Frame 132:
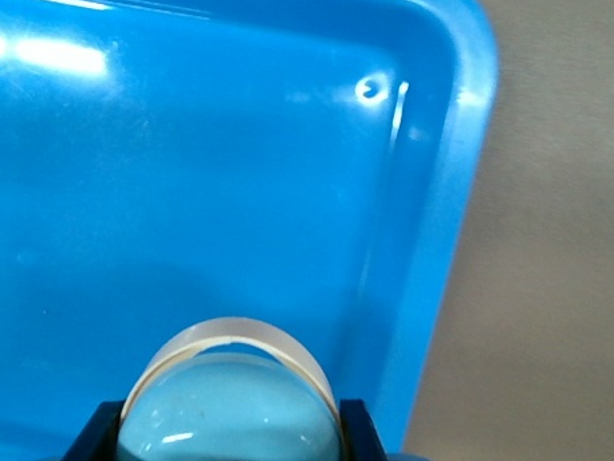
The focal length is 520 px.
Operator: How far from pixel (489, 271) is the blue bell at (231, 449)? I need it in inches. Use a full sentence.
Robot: distance from the blue bell at (231, 449) to pixel (489, 271) is roughly 5.5 in
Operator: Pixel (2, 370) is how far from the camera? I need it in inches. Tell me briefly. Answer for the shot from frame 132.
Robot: The depth of pixel (2, 370) is 8.9 in.
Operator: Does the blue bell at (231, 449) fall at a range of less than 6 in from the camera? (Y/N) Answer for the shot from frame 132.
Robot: Y
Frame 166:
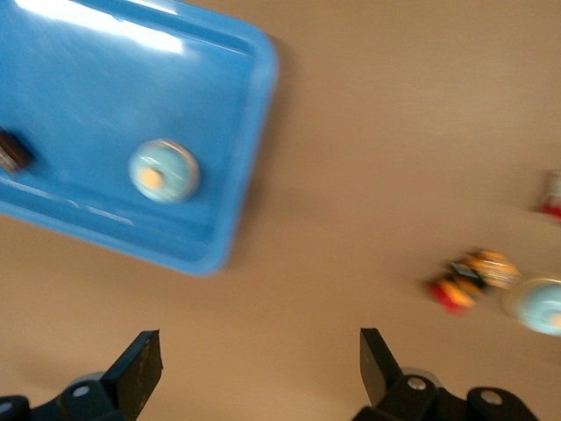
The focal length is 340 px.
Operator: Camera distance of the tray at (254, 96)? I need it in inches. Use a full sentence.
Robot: The distance from the camera to the tray at (254, 96) is 12.3 in.
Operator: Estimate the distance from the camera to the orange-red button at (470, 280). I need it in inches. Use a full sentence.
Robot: The camera is separated from the orange-red button at (470, 280) by 13.9 in.
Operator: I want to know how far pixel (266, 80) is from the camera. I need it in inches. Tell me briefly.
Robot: Looking through the camera, pixel (266, 80) is about 12.1 in away.
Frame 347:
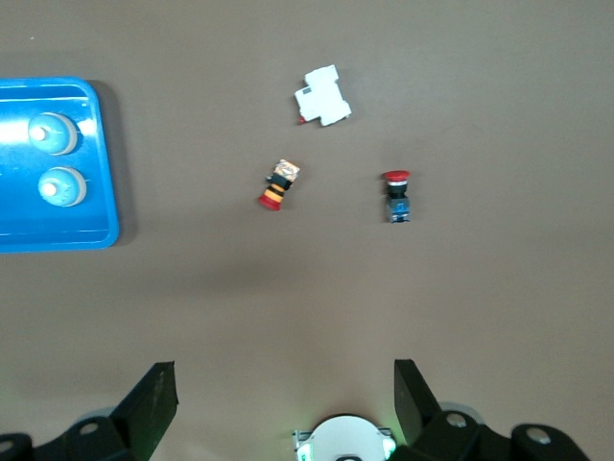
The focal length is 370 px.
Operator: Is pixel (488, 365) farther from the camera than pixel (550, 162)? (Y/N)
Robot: Y
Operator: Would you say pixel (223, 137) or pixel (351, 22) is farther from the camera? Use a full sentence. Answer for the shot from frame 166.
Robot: Out of pixel (223, 137) and pixel (351, 22), the one further from the camera is pixel (223, 137).
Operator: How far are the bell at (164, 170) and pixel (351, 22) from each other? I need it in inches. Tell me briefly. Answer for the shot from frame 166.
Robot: Straight-line distance, the bell at (164, 170) to pixel (351, 22): 9.0 in.
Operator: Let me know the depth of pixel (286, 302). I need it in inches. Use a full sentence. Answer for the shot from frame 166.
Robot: From where the picture was taken, pixel (286, 302) is about 16.5 in away.
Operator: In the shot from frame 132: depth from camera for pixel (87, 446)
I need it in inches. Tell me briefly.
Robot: From the lens, pixel (87, 446) is about 4.9 in away.
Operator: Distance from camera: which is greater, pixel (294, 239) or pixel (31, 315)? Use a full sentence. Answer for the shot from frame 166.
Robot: Comparing how far pixel (294, 239) and pixel (31, 315) are from the camera, the farther is pixel (31, 315).
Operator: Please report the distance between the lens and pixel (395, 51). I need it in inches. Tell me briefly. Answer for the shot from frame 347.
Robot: The z-distance from the camera to pixel (395, 51) is 21.8 in.
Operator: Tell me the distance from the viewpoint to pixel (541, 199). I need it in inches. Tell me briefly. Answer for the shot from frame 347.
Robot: The distance between the lens and pixel (541, 199) is 23.9 in.
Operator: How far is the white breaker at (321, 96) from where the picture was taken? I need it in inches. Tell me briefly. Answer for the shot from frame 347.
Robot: The white breaker at (321, 96) sits 21.2 in from the camera.
